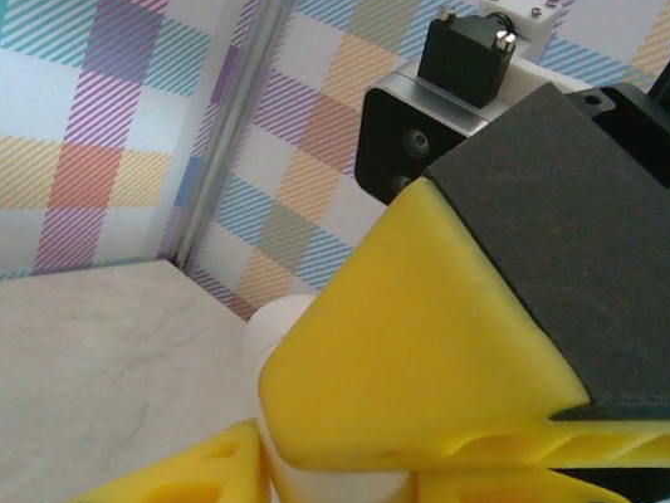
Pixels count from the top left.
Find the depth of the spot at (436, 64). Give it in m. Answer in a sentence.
The z-distance from the camera to the spot at (436, 64) is 0.138 meters.
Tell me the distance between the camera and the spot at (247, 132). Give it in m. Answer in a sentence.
The range from the camera to the spot at (247, 132) is 0.796 meters.
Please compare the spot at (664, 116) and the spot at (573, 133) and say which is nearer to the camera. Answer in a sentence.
The spot at (664, 116) and the spot at (573, 133) differ in depth, and the closer of them is the spot at (573, 133).
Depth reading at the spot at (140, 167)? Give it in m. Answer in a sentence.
Measured from the camera, the spot at (140, 167) is 0.704 meters away.
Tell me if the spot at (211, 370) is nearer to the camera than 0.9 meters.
yep
